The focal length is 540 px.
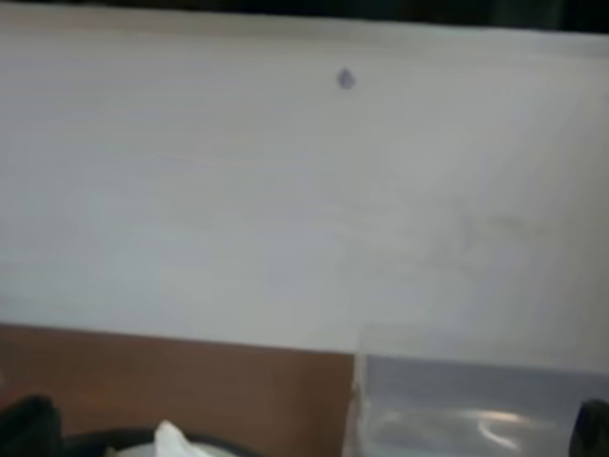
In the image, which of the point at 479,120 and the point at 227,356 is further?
the point at 227,356

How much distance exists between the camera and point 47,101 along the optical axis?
60.8 cm

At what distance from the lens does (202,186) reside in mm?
624

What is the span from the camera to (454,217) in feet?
2.007

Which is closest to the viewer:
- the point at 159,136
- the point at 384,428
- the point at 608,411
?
the point at 608,411

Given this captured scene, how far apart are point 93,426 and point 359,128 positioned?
0.412m

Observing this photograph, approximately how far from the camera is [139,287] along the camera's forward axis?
0.671 metres

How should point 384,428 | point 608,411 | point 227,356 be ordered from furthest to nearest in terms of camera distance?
1. point 227,356
2. point 384,428
3. point 608,411

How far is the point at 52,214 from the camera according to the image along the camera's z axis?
0.650 meters

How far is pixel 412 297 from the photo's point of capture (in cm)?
64.7

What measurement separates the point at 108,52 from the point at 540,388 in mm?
577

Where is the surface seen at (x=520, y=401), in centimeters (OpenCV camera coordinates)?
(22.2, 17.7, 54.6)

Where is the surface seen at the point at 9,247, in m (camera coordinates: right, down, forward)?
(-0.366, 0.024, 0.668)

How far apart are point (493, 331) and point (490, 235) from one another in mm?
125

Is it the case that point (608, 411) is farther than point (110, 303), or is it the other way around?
point (110, 303)

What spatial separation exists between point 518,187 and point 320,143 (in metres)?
0.227

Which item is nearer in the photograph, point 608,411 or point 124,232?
point 608,411

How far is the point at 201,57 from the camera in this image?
0.579 meters

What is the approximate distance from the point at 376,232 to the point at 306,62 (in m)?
0.206

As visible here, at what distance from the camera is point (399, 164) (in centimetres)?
59.7

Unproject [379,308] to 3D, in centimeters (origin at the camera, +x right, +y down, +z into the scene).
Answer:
(9.2, 9.8, 65.5)

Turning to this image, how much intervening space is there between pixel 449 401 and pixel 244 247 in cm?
28.6

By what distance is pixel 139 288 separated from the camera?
2.204ft
